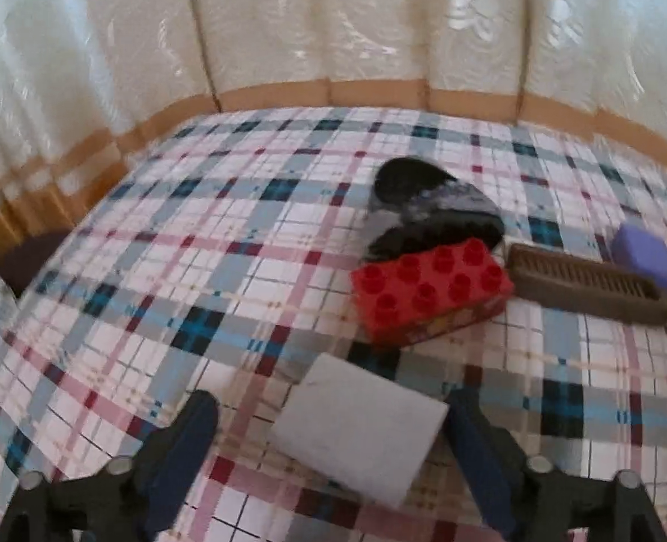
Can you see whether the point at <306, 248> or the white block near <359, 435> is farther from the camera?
the point at <306, 248>

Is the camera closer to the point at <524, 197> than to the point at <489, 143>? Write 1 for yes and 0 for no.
1

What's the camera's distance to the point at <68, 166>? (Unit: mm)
385 millimeters

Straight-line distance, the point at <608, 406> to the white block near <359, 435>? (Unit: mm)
110 millimeters

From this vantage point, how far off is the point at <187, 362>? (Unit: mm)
141 millimeters

